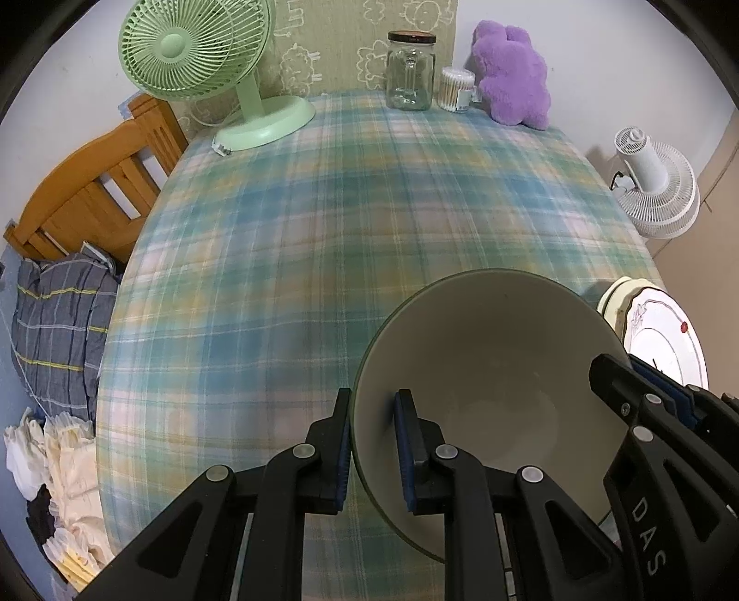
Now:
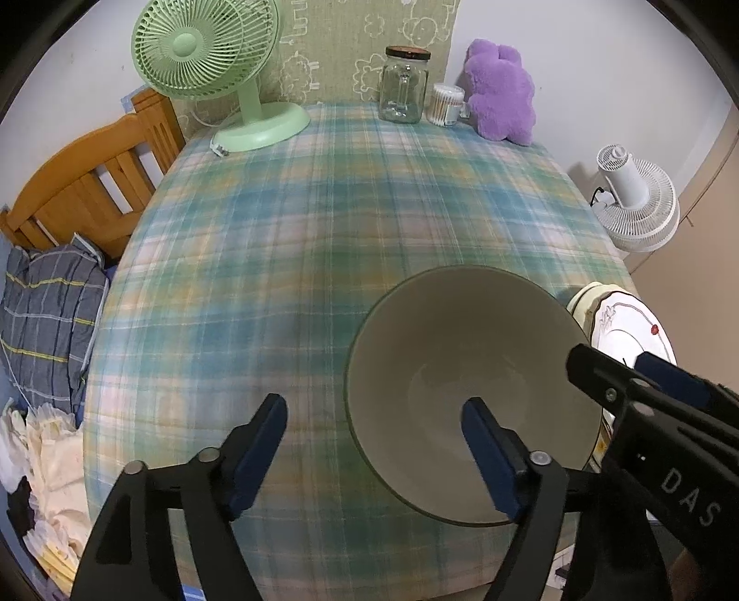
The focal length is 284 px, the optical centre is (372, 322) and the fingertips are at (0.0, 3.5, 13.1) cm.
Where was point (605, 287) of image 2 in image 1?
[635, 282]
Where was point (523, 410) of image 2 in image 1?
[552, 439]
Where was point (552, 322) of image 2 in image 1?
[581, 328]
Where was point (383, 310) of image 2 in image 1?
[400, 322]
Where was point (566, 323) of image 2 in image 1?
[595, 327]
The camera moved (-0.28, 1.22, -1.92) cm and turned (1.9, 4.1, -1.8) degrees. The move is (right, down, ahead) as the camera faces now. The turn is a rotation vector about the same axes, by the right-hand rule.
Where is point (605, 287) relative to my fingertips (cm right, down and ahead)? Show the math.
In image 1: (635, 282)
Lens distortion: significant, but it mostly cancels in the depth
Without the rotation = (635, 282) rotated by (-1.9, -4.1, 1.8) degrees = (600, 301)
Parallax in y = 301 − 287 = 14 px
Pixels from centre = 301 − 322 = -21 px
Depth = (focal length × move down − pixels from centre × move ahead) / parallax = (284 × 1.22 − (-21) × (-1.92)) / 14 = (346.48 − 40.32) / 14 = 306.16 / 14 = 21.9 cm
Right of the camera ≈ 24.0 cm
Down from the camera ≈ -3.7 cm
Offset = (right, down, depth) − fingertips = (24.0, -3.7, 21.9) − (0.0, 3.5, 13.1) = (24.0, -7.2, 8.8) cm
Is that point where the fingertips would close? no
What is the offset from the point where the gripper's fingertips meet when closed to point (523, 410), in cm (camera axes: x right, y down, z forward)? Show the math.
In image 1: (552, 439)
Lens distortion: too large to triangulate
Estimated depth ≈ 13.5 cm
Right of the camera ≈ 8.3 cm
Down from the camera ≈ 4.8 cm
Offset = (right, down, depth) − fingertips = (8.3, 4.8, 13.5) − (0.0, 3.5, 13.1) = (8.3, 1.3, 0.4) cm
Is that point where the fingertips would close? no
